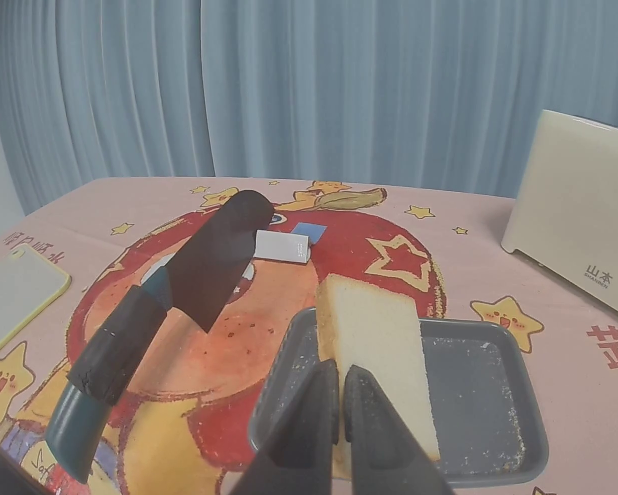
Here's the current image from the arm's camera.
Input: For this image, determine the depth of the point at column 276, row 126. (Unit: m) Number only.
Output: 0.936
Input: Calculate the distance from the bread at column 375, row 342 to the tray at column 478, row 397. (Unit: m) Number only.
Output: 0.092
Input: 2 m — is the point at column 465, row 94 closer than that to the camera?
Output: Yes
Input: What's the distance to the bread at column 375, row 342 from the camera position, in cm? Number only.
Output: 9.8
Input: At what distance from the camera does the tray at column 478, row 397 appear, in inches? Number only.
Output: 4.8
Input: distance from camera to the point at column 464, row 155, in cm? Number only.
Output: 77.5
